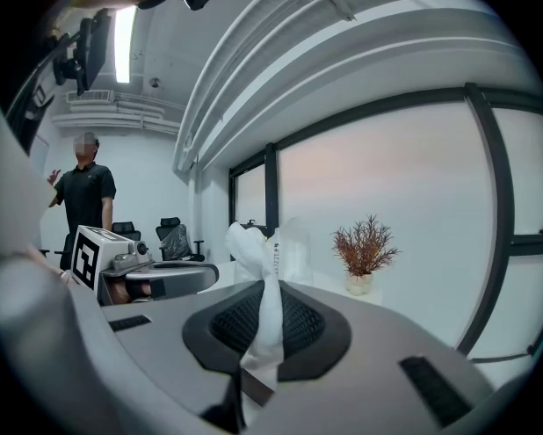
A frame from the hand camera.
Tell me the distance from the viewpoint to the surface at (322, 272). In m, please. Answer in JSON.
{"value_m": 1.0}
Tell me the distance from the viewpoint to the surface at (205, 170). In m, please. Answer in JSON.
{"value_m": 2.2}
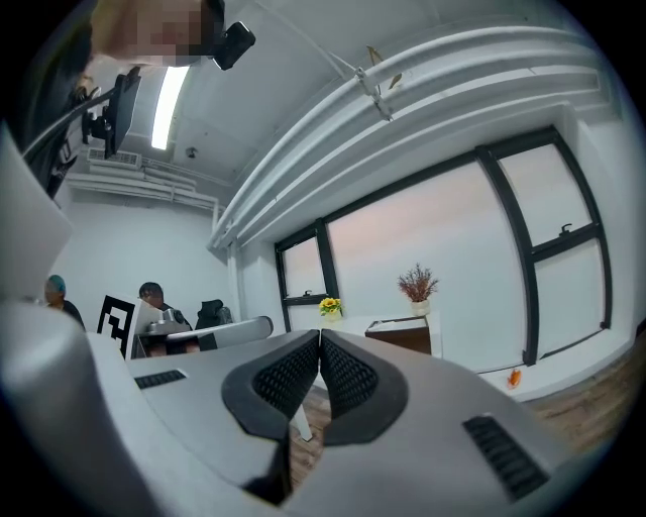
Tell me the distance from the viewpoint to the surface at (228, 297). In m, please. Answer in JSON.
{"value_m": 2.5}
Tell me the distance from the viewpoint to the holder @ (406, 331). In m, please. Answer in JSON.
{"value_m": 0.4}
